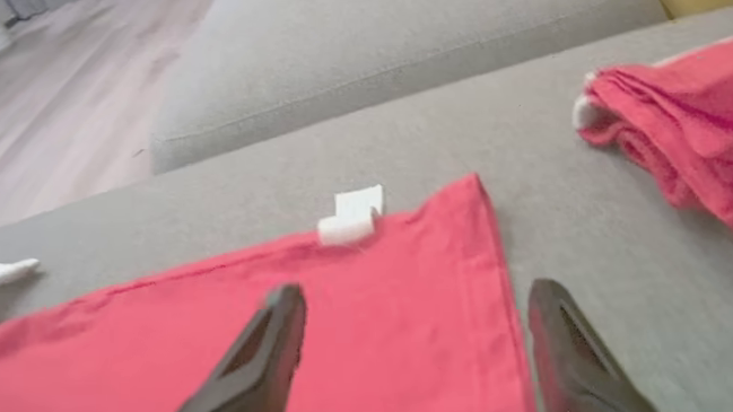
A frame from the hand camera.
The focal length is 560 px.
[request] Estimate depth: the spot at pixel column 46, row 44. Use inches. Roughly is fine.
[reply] 114 in
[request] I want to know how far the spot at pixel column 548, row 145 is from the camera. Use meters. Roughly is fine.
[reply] 0.28 m
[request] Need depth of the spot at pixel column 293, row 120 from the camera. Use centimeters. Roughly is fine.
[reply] 56 cm
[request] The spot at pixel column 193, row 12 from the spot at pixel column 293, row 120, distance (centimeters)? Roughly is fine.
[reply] 207 cm
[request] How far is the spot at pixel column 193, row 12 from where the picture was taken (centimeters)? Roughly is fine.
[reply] 240 cm
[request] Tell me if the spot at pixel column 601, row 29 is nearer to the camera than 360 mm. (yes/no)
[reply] No
